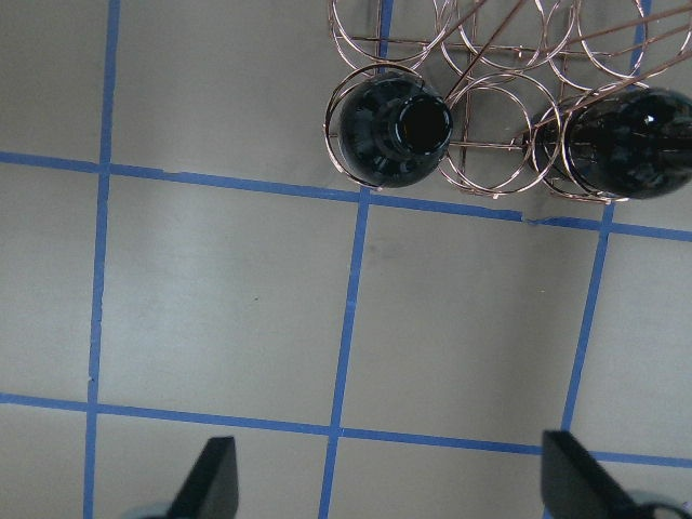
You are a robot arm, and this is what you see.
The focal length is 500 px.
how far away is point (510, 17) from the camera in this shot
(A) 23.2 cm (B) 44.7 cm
(B) 44.7 cm
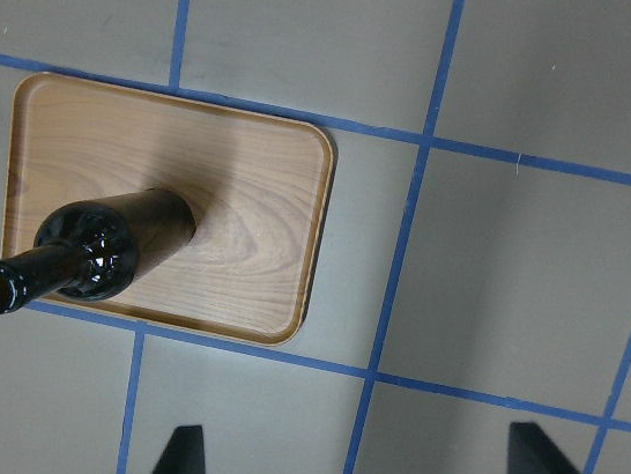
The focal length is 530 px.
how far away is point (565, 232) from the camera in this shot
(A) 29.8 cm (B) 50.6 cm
(B) 50.6 cm
